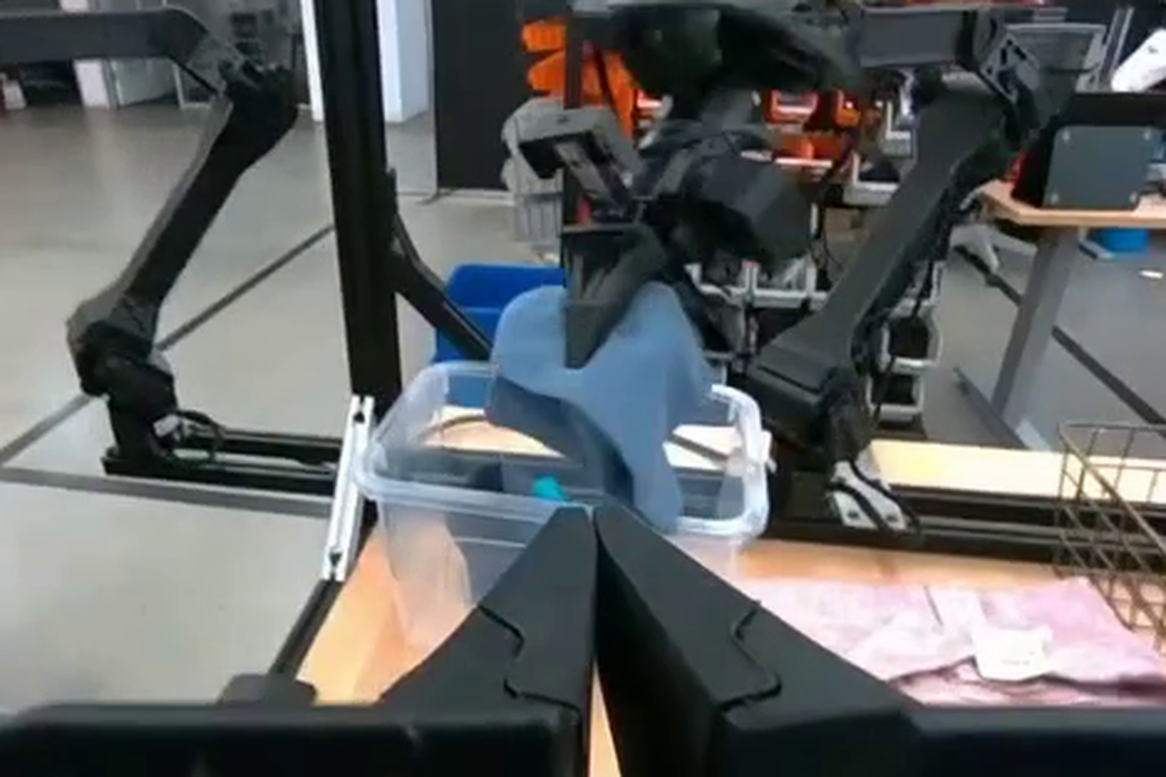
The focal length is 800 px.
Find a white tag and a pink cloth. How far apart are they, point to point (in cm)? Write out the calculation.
White tag: pixel (1008, 649), depth ≈ 48.2 cm
Pink cloth: pixel (896, 629), depth ≈ 51.8 cm
Offset in the image plane ≈ 5.1 cm
Depth offset = 51.8 - 48.2 = 3.6 cm
Total distance = sqrt(offset in the image plane^2 + depth offset^2) = sqrt(5.1^2 + 3.6^2) = 6.2 cm
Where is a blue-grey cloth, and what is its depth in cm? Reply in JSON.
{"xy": [599, 410], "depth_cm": 41.1}
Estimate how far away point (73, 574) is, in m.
1.894
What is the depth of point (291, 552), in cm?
197.4
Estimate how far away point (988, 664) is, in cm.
47.1
